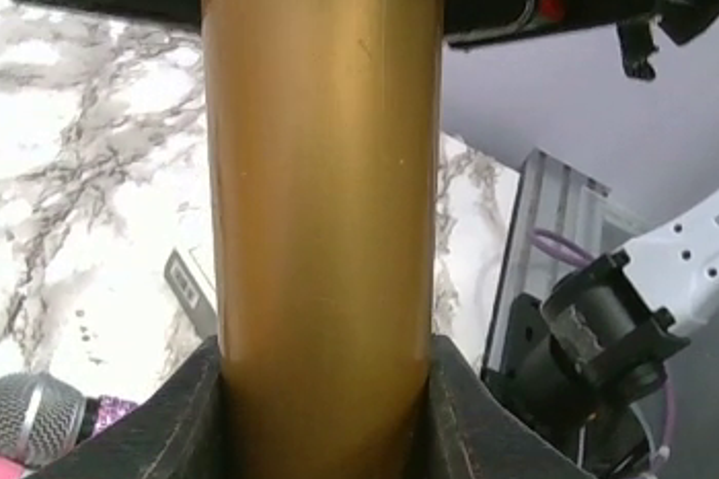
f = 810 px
fingertips → the gold microphone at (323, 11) ... 7 cm
